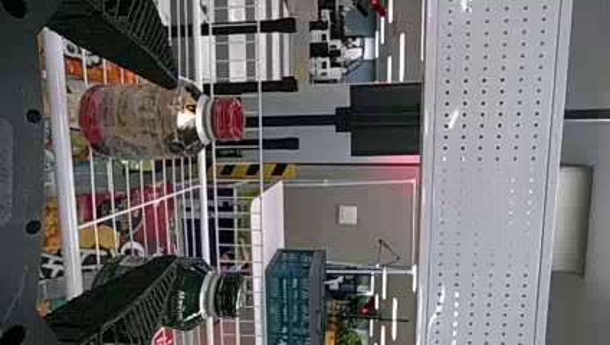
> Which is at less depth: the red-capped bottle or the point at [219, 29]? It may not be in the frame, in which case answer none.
The red-capped bottle
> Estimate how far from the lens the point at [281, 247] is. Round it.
6ft
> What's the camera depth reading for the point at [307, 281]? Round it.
4ft
